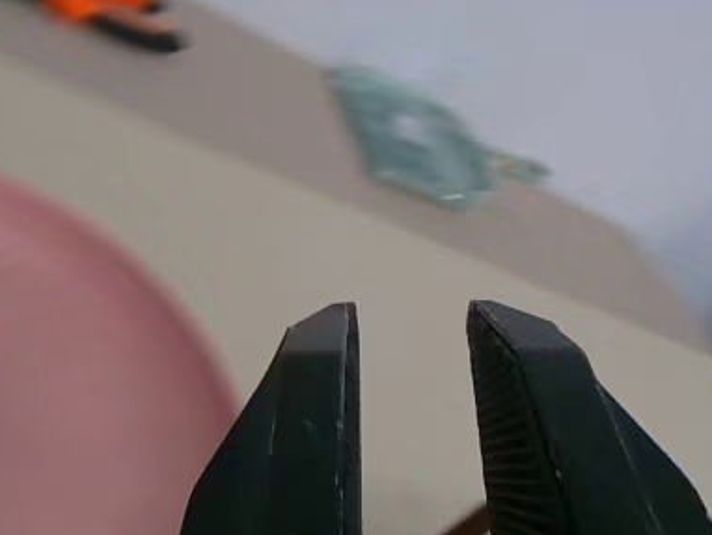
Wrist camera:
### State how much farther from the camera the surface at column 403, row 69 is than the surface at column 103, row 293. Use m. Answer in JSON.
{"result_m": 0.358}

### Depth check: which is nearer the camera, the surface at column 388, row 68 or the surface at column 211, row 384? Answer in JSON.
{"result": "surface at column 211, row 384"}

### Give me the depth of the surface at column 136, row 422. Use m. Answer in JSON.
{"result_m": 0.267}

